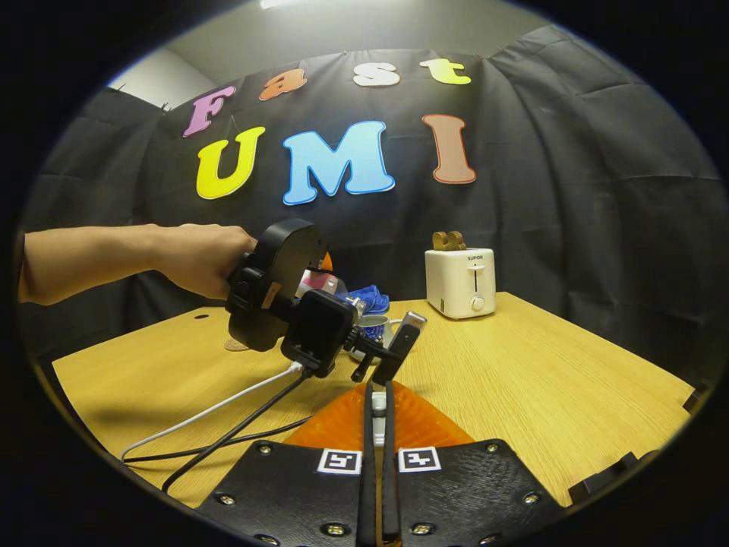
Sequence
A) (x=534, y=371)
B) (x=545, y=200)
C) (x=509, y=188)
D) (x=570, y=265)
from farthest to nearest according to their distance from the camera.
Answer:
(x=509, y=188)
(x=545, y=200)
(x=570, y=265)
(x=534, y=371)

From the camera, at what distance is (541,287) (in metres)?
0.616

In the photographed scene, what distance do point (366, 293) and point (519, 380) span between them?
533 millimetres

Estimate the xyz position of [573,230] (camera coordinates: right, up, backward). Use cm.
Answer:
(61.9, 15.2, -51.2)

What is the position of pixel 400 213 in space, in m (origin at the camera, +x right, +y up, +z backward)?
(0.108, 0.208, -0.707)

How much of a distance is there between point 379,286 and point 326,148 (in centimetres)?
54.1

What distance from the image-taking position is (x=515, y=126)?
0.602m

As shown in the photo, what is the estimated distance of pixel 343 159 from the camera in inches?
27.40

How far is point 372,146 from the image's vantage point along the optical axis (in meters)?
0.687

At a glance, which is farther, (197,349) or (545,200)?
(545,200)

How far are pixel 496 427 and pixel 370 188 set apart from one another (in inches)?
28.38

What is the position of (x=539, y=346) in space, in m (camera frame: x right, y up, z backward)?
(0.270, -0.128, -0.288)

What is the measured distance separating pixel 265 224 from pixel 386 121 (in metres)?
0.567

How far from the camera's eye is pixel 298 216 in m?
0.725

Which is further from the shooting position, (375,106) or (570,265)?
(375,106)

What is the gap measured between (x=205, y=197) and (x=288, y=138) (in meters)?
0.386

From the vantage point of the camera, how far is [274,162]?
2.318ft

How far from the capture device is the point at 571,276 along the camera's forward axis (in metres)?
0.532

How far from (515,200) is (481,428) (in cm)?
76.3

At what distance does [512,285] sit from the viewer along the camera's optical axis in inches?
26.98

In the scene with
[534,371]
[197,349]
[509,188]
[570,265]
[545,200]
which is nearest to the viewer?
[534,371]

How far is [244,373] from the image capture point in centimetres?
31.8

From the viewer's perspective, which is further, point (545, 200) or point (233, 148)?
point (233, 148)
